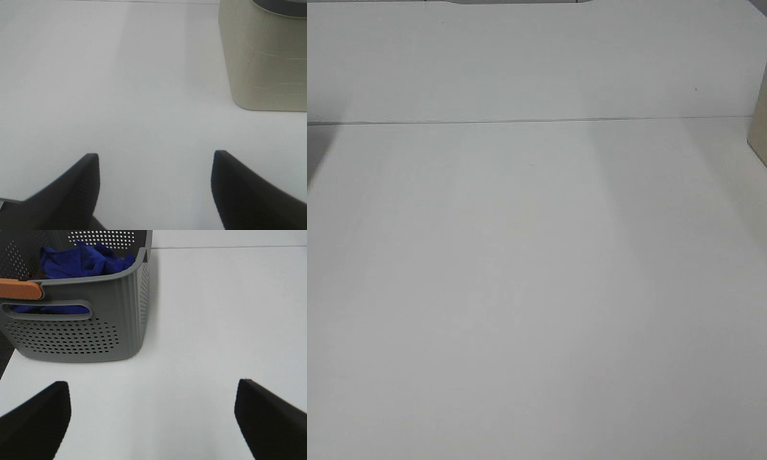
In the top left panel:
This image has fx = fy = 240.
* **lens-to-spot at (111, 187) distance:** 0.344 m.
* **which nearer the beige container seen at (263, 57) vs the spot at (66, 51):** The beige container seen at (263, 57).
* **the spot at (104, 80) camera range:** 0.479 m.
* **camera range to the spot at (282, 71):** 0.336 m.
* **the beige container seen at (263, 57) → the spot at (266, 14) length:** 0.062 m.
